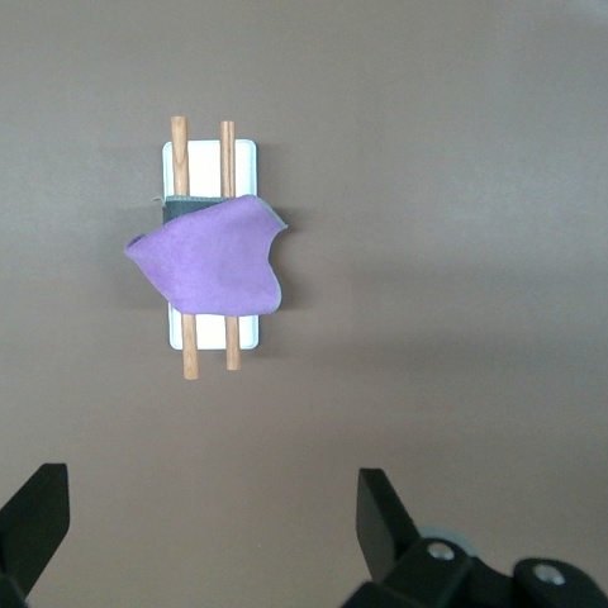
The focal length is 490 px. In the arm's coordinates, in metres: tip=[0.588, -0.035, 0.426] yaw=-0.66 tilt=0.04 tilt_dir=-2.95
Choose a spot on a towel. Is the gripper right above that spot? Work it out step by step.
Towel: at (210, 259)
Where the gripper would land: (246, 321)
Gap right in the picture ≈ -0.028 m
Gap up in the picture ≈ 0.075 m
Picture right, in the arm's axes = (cos(yaw), sin(yaw)) = (cos(-0.66), sin(-0.66)) = (0.790, -0.613)
Picture up, in the arm's axes = (-sin(yaw), cos(yaw)) = (0.613, 0.790)
Move = gap right · picture right + gap up · picture up = -0.028 · (0.790, -0.613) + 0.075 · (0.613, 0.790) = (0.024, 0.076) m
Goal = tip + move = (0.588, -0.035) + (0.024, 0.076) = (0.612, 0.041) m
Length of the move = √(0.024² + 0.076²) = 0.080 m
Lined up (within 0.02 m)? 0.080 ≥ 0.02, so no
